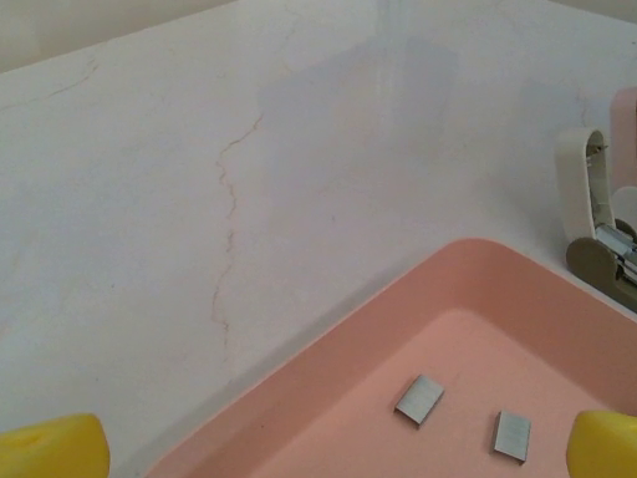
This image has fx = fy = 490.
The distance from the camera to the spot at (365, 217) is 294 millimetres.
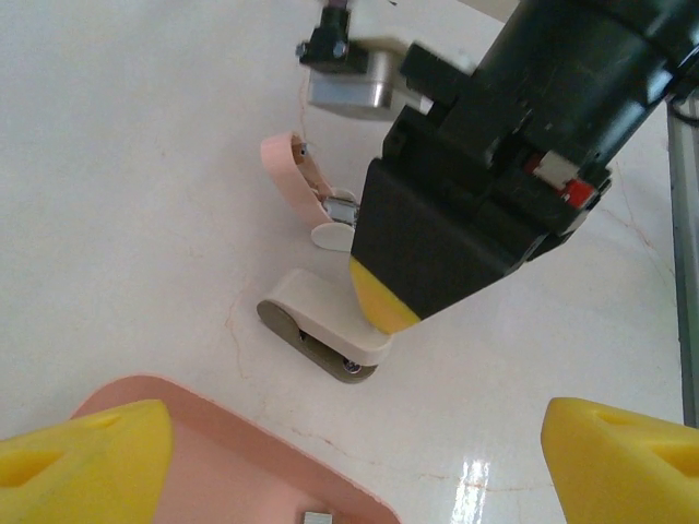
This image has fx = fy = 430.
The distance from the camera to the spot at (105, 257) is 220 millimetres.
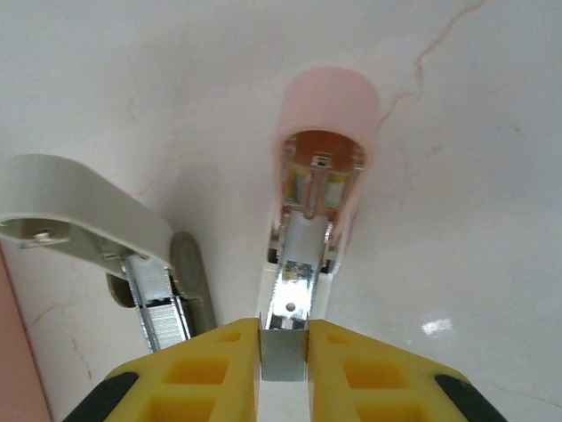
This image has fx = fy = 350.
The distance from the camera to the spot at (268, 234) is 141 millimetres.
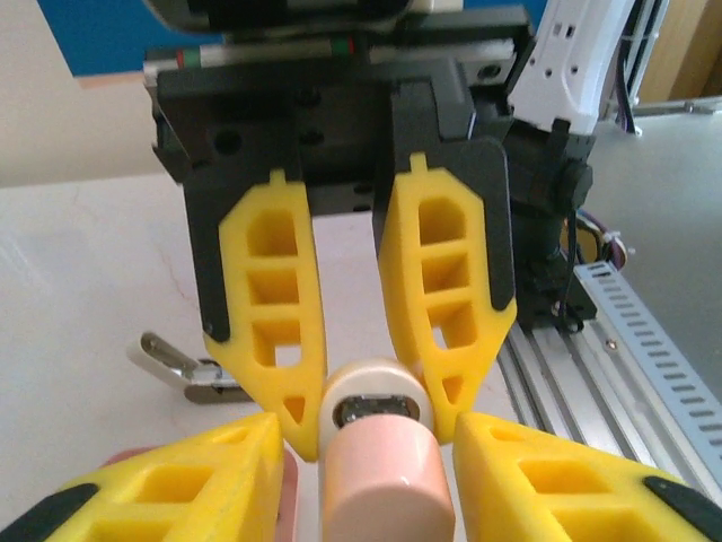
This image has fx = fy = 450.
The distance from the camera to the spot at (352, 165) is 133 millimetres.
